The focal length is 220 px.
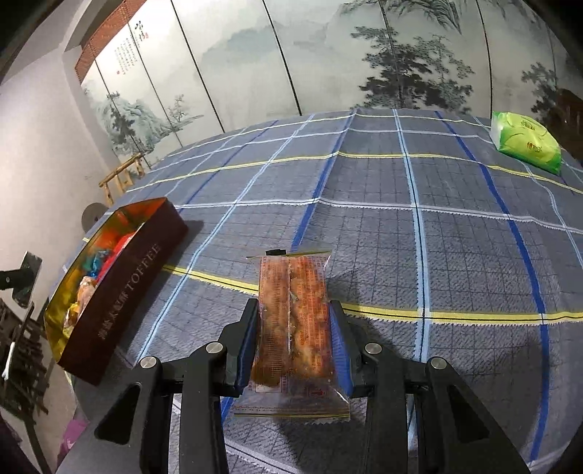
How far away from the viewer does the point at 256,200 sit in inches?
10.40

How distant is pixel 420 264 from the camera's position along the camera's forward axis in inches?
5.66

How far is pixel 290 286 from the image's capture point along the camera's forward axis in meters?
0.12

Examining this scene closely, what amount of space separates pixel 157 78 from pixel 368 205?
1664 mm

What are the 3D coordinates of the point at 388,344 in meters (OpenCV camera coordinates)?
(0.057, 0.057, 0.114)

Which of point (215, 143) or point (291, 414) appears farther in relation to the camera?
point (215, 143)

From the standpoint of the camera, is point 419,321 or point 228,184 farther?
point 228,184

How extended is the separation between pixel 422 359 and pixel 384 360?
60mm

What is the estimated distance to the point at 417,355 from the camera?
0.340 feet

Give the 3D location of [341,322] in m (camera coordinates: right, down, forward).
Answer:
(0.021, 0.033, 0.092)

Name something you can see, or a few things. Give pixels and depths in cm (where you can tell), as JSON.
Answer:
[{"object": "painted screen", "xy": [328, 55], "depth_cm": 70.4}, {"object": "green tissue pack", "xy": [525, 142]}]

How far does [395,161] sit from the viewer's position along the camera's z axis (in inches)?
9.76

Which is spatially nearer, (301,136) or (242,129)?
(301,136)

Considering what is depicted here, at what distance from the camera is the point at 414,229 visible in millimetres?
167

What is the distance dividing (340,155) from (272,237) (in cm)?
16.8

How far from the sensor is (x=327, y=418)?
0.290 ft

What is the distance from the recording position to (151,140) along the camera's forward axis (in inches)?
55.94

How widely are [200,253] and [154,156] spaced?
1891mm
